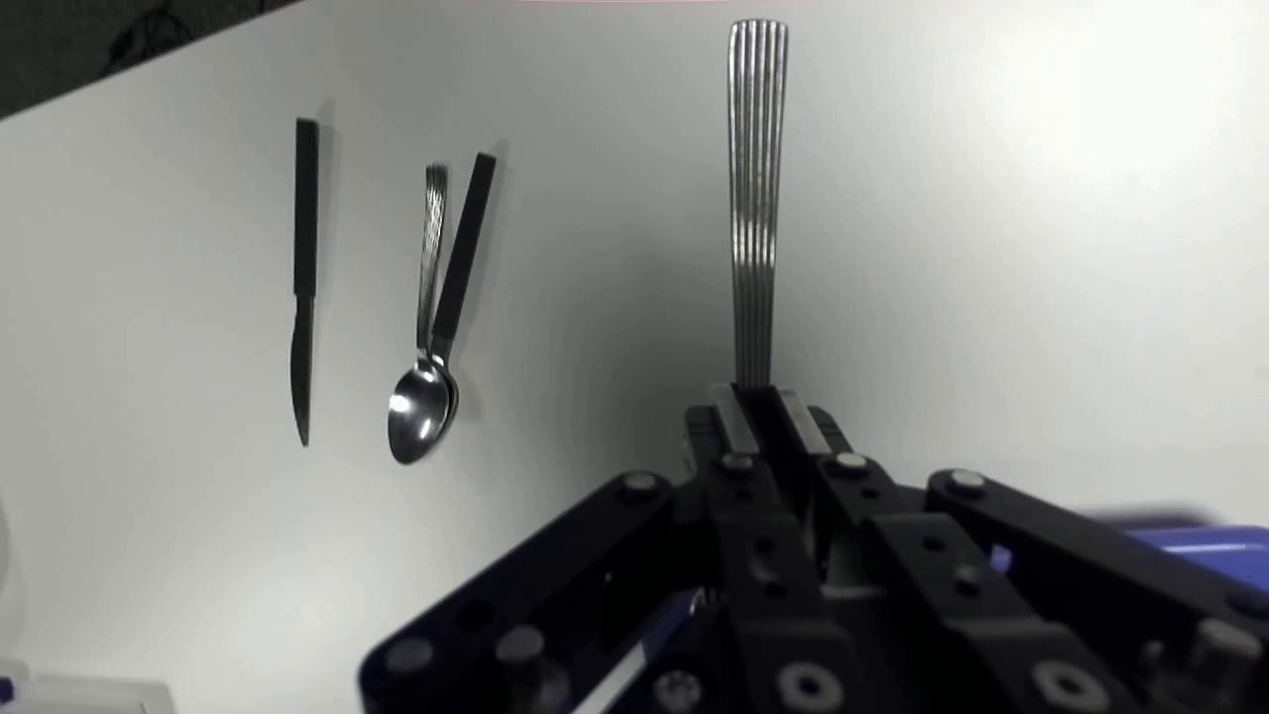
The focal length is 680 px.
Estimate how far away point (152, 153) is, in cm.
47.2
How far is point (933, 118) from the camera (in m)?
0.311
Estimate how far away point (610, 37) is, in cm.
35.3
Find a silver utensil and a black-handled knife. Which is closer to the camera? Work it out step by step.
Silver utensil: pixel (759, 36), depth ≈ 15.3 cm
Black-handled knife: pixel (305, 127), depth ≈ 41.5 cm
Comparison: 15.3 < 41.5
Closer to the camera: silver utensil
